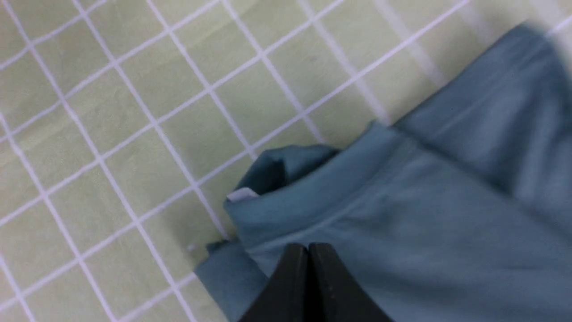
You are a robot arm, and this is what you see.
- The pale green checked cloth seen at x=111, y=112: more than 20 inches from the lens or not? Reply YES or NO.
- NO
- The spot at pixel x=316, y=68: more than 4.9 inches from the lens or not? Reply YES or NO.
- YES
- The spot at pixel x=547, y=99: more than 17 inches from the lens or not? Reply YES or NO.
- NO
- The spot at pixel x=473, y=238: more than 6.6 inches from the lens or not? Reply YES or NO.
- YES
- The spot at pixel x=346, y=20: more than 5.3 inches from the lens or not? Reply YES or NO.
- YES
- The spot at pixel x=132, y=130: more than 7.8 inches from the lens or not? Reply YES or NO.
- YES
